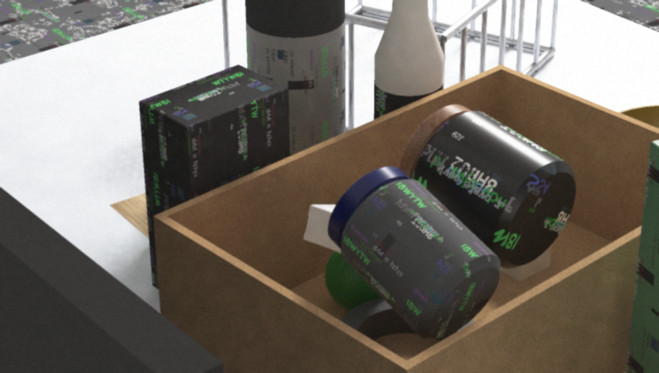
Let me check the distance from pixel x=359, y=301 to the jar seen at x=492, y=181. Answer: 16.7 centimeters.
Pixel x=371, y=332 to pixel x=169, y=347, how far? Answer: 68.7 centimeters.
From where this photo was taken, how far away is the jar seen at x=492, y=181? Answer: 109.3 centimeters.
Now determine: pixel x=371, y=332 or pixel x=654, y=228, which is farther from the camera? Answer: Pixel x=371, y=332.
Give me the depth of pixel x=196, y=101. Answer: 117.7 centimeters.
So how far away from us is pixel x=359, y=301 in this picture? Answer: 119.6 centimeters.
